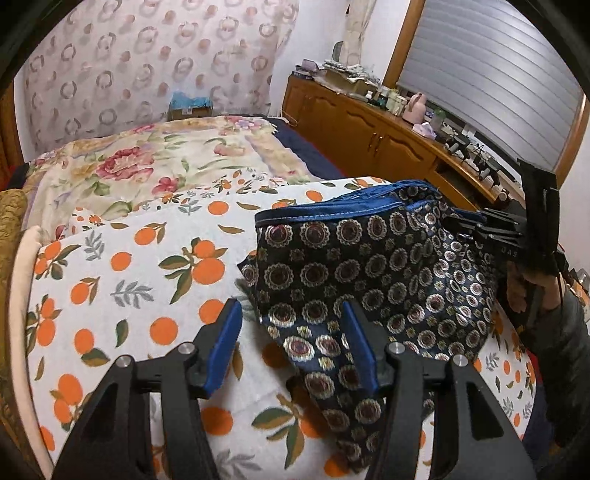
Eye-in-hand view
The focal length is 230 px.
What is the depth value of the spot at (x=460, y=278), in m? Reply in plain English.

Maybe 0.19 m.

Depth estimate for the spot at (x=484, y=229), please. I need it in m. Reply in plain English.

I'd say 0.19 m.

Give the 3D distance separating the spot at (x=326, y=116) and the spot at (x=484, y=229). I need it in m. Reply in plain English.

About 1.62 m, straight-line.

